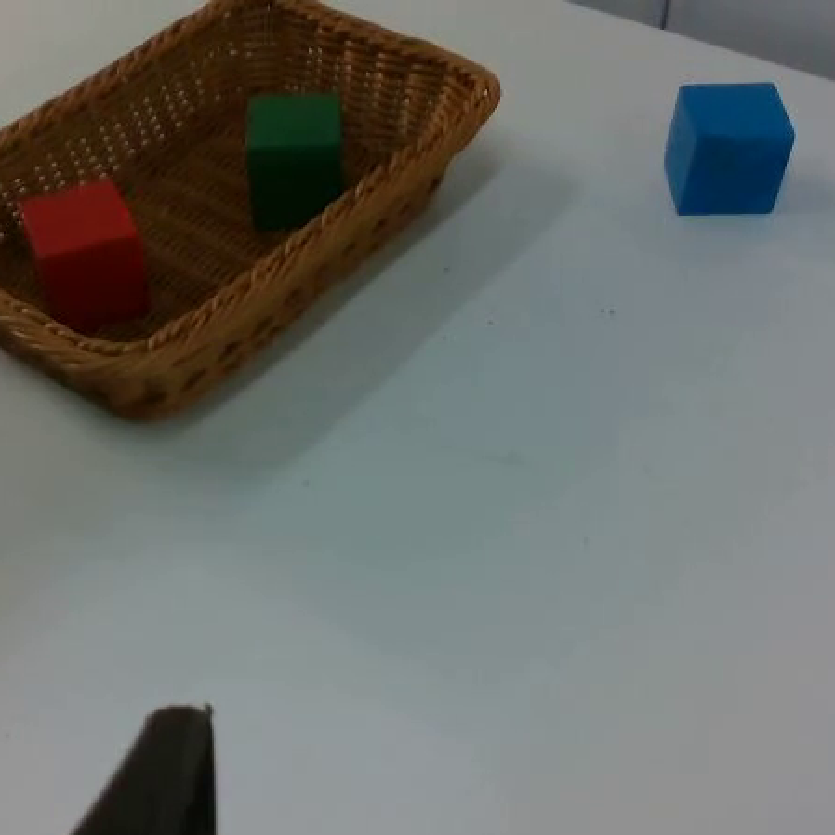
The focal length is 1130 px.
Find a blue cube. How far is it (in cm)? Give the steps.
Location: (731, 138)
Edges: (729, 84), (729, 212)
Apparent span = 212 - 84 = 128 px
Actual span ≈ 6.6 cm
Distance from the camera = focal length × actual span / apparent span = 1130 × 6.6 / 128 = 58.3 cm
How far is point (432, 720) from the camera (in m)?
0.428
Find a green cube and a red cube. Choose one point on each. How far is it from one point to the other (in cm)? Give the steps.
Green cube: at (292, 134), depth ≈ 58.0 cm
Red cube: at (86, 246), depth ≈ 53.2 cm
Difference in the image plane ≈ 11.8 cm
Depth difference = 58.0 - 53.2 = 4.8 cm
Total distance = √(difference in the image plane² + depth difference²) = √(11.8² + 4.8²) = 12.7 cm
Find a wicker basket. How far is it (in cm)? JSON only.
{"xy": [157, 121], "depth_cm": 65.3}
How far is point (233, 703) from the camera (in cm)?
43.8
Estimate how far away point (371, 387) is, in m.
0.545
